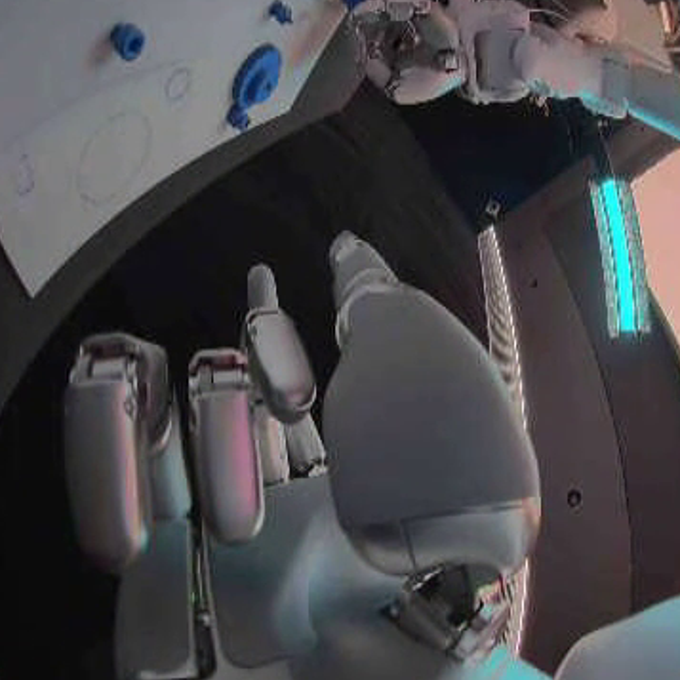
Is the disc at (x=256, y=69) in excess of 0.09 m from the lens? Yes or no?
Yes

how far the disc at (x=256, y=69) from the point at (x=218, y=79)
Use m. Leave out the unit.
0.04

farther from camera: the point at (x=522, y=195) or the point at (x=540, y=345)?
point at (x=522, y=195)

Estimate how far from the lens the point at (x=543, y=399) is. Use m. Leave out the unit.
1.68

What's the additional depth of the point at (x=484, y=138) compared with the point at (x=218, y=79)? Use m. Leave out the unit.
2.28

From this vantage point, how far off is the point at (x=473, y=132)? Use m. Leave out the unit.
2.44

